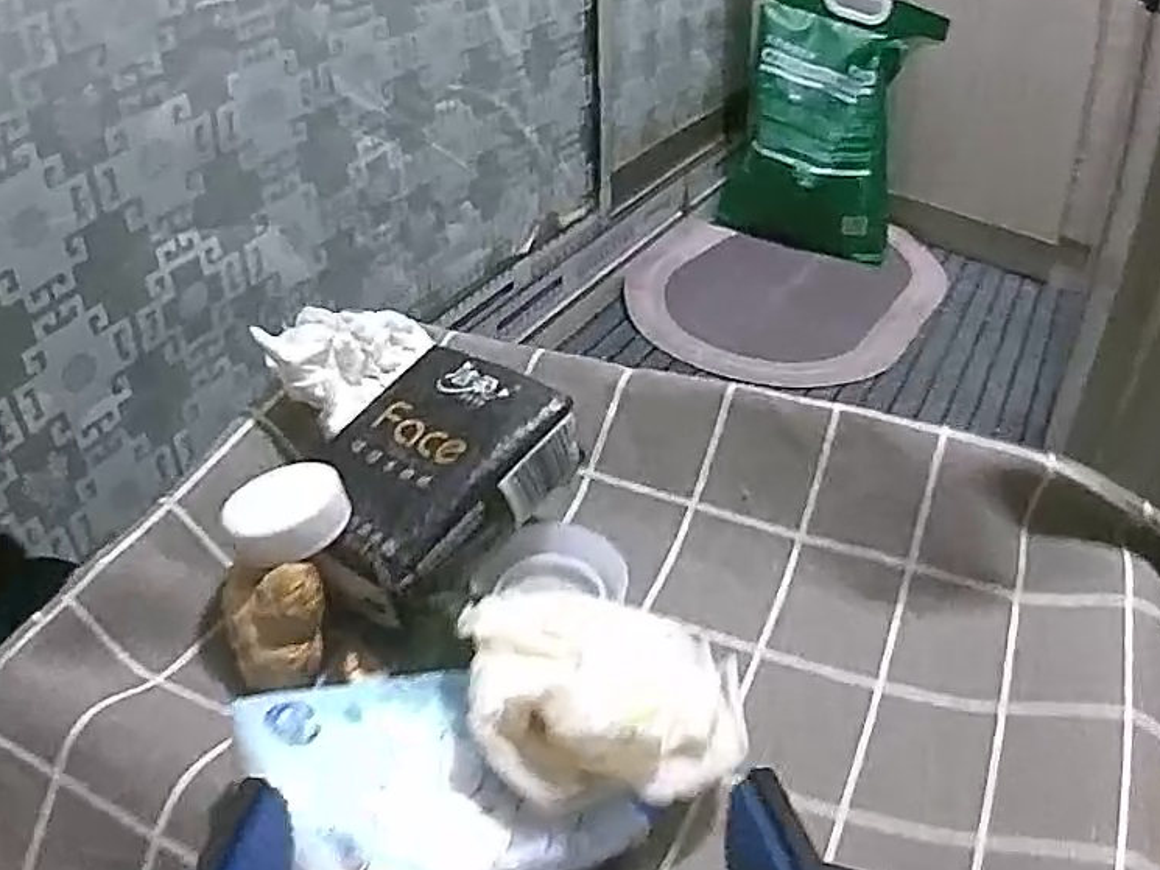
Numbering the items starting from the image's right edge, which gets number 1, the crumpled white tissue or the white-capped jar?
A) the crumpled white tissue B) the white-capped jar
A

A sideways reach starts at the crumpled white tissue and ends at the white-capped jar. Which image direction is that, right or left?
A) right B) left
B

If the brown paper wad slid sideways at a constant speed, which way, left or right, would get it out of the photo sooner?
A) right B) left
B

